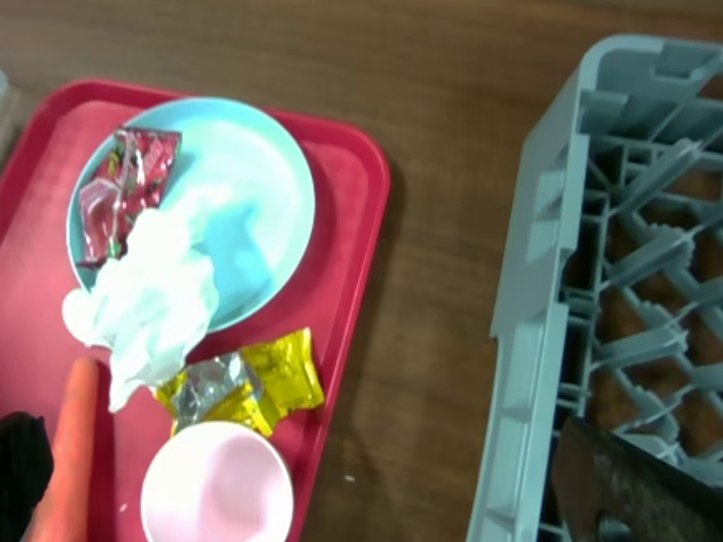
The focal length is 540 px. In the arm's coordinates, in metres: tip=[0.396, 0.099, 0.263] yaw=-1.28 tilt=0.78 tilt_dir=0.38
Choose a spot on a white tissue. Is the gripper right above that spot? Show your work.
White tissue: at (148, 305)
Spot straight below the gripper: (336, 439)
Gap right in the image ≈ -0.116 m
Gap up in the image ≈ 0.080 m
Image right, in the arm's axes = (cos(yaw), sin(yaw)) = (cos(-1.28), sin(-1.28)) = (0.287, -0.958)
Image up, in the arm's axes = (-sin(yaw), cos(yaw)) = (0.958, 0.287)
Move = gap right * image right + gap up * image up = -0.116 * (0.287, -0.958) + 0.080 * (0.958, 0.287) = (0.043, 0.134) m
Target = tip + move = (0.396, 0.099) + (0.043, 0.134) = (0.439, 0.233) m
Length of the move = sqrt(0.043^2 + 0.134^2) = 0.141 m
Lined up (within 0.02 m)? 0.141 >= 0.02, so no
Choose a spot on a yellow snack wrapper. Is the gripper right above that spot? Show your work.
Yellow snack wrapper: at (244, 387)
Spot straight below the gripper: (336, 439)
Gap right in the image ≈ -0.052 m
Gap up in the image ≈ 0.029 m
Image right, in the arm's axes = (cos(yaw), sin(yaw)) = (cos(-1.28), sin(-1.28)) = (0.287, -0.958)
Image up, in the arm's axes = (-sin(yaw), cos(yaw)) = (0.958, 0.287)
Move = gap right * image right + gap up * image up = -0.052 * (0.287, -0.958) + 0.029 * (0.958, 0.287) = (0.013, 0.058) m
Target = tip + move = (0.396, 0.099) + (0.013, 0.058) = (0.409, 0.157) m
Length of the move = sqrt(0.013^2 + 0.058^2) = 0.059 m
Lined up (within 0.02 m)? 0.059 >= 0.02, so no
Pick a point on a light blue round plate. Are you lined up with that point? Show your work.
Light blue round plate: at (241, 154)
Spot straight below the gripper: (336, 439)
Gap right in the image ≈ -0.069 m
Gap up in the image ≈ 0.205 m
Image right, in the arm's axes = (cos(yaw), sin(yaw)) = (cos(-1.28), sin(-1.28)) = (0.287, -0.958)
Image up, in the arm's axes = (-sin(yaw), cos(yaw)) = (0.958, 0.287)
Move = gap right * image right + gap up * image up = -0.069 * (0.287, -0.958) + 0.205 * (0.958, 0.287) = (0.177, 0.125) m
Target = tip + move = (0.396, 0.099) + (0.177, 0.125) = (0.573, 0.224) m
Length of the move = sqrt(0.177^2 + 0.125^2) = 0.217 m
Lined up (within 0.02 m)? 0.217 >= 0.02, so no
